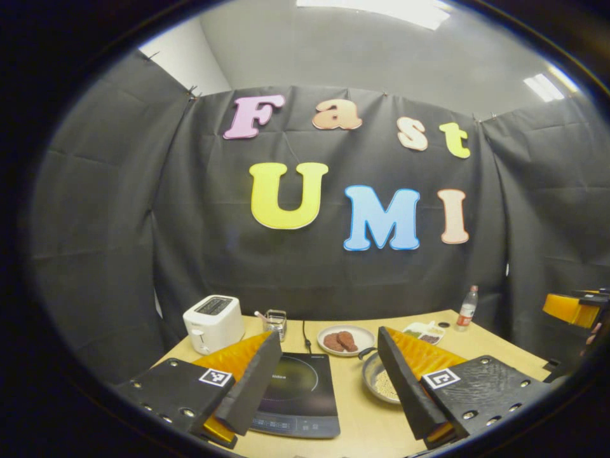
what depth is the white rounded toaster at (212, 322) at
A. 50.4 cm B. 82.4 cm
A. 50.4 cm

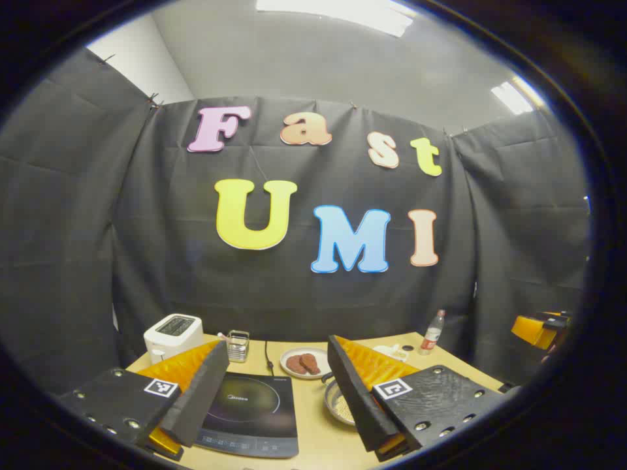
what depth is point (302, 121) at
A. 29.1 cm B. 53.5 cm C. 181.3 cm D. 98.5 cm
D. 98.5 cm

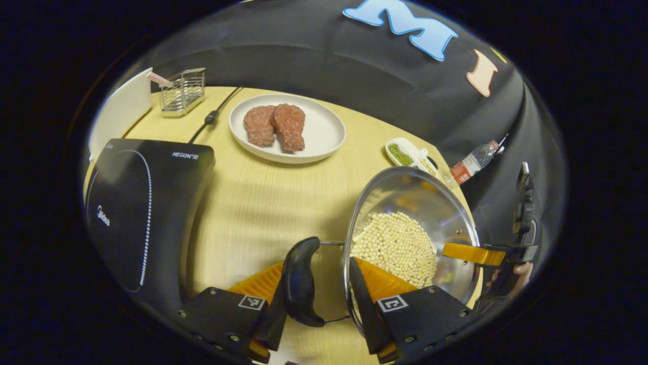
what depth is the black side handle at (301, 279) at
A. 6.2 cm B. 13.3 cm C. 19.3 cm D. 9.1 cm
D. 9.1 cm

